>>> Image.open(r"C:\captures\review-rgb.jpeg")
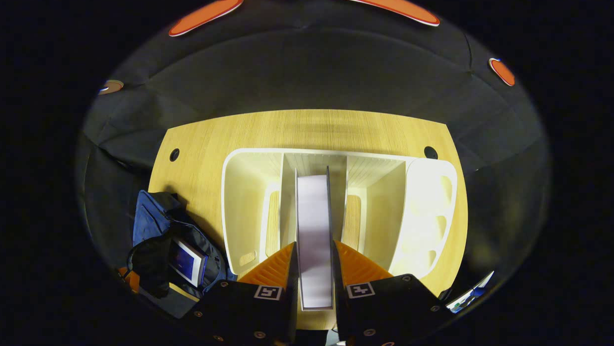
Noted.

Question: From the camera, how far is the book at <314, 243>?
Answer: 0.134 m.

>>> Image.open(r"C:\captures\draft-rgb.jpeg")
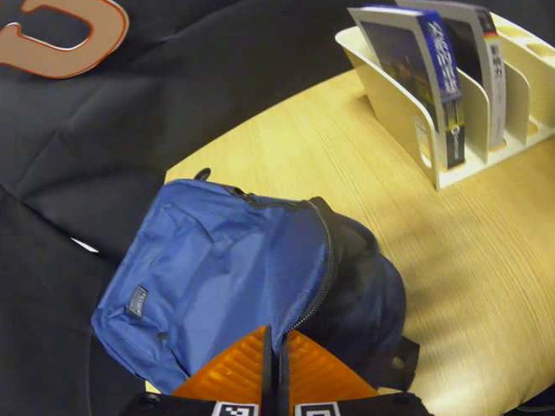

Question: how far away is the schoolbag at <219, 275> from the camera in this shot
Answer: 0.296 m.

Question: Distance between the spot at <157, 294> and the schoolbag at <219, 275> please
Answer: 0.104 m.

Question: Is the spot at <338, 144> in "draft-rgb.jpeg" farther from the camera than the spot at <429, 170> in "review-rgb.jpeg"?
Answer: Yes.

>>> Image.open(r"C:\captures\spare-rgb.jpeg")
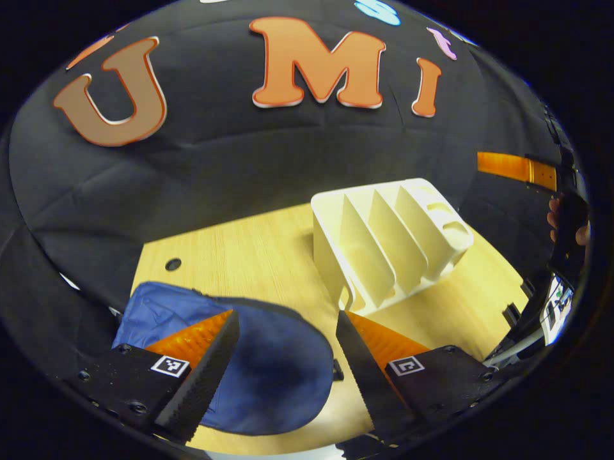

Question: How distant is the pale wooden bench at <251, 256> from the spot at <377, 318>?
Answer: 0.387 m.

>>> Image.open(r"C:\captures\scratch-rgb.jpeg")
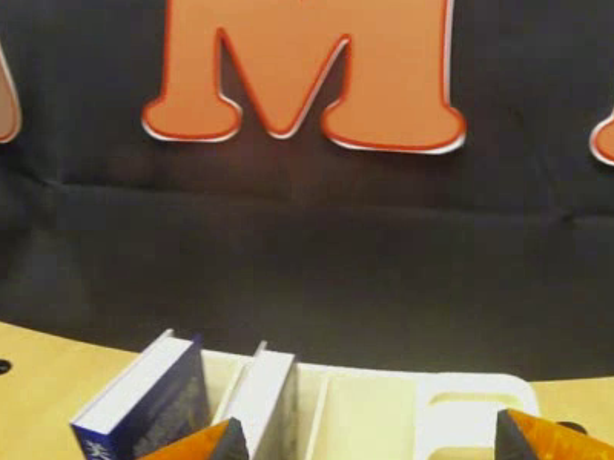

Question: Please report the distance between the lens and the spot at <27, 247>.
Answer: 0.654 m.

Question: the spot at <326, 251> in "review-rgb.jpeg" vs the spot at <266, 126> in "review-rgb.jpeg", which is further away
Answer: The spot at <266, 126> in "review-rgb.jpeg".

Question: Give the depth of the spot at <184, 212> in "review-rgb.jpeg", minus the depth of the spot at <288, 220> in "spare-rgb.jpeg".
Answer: -0.353 m.

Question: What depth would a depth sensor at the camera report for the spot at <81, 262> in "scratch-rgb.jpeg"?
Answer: 0.650 m.

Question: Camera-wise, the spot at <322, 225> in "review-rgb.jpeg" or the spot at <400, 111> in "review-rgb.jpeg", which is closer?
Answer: The spot at <322, 225> in "review-rgb.jpeg".

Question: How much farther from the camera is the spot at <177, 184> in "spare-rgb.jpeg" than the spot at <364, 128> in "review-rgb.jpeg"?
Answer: 0.094 m.

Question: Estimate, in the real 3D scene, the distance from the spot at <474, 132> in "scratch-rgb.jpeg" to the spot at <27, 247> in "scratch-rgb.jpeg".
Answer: 0.629 m.

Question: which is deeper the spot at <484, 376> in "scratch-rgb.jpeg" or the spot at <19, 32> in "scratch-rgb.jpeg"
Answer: The spot at <19, 32> in "scratch-rgb.jpeg".

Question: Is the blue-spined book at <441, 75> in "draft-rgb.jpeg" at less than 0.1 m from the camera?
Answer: No.

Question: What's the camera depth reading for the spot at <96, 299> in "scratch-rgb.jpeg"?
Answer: 0.677 m.

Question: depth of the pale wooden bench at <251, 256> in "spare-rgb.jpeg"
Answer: 0.567 m.

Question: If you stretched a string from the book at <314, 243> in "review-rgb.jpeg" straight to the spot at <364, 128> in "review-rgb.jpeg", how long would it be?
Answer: 0.367 m.

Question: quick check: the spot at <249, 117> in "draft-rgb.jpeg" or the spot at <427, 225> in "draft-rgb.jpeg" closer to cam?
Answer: The spot at <427, 225> in "draft-rgb.jpeg".

